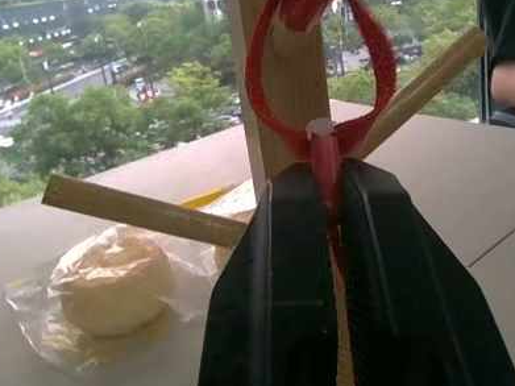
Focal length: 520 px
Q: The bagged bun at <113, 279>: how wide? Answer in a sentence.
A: The true width of the bagged bun at <113, 279> is 68 mm.
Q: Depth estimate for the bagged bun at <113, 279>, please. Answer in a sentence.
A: Measured from the camera, the bagged bun at <113, 279> is 313 mm away.
